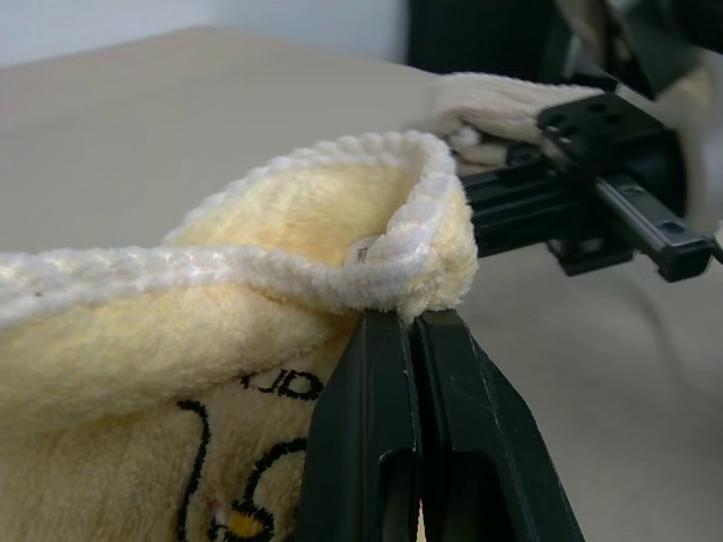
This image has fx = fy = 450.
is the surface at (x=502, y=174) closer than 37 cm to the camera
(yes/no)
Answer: Yes
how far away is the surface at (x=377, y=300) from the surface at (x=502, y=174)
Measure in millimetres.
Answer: Around 102 mm, point to point.
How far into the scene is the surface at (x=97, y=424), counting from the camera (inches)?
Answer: Maybe 3.8 in.
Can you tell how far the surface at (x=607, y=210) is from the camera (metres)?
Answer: I'd estimate 0.144 m.
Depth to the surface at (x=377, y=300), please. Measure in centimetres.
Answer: 8.3 cm or so.
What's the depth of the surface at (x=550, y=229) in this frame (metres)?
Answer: About 0.160 m from the camera.
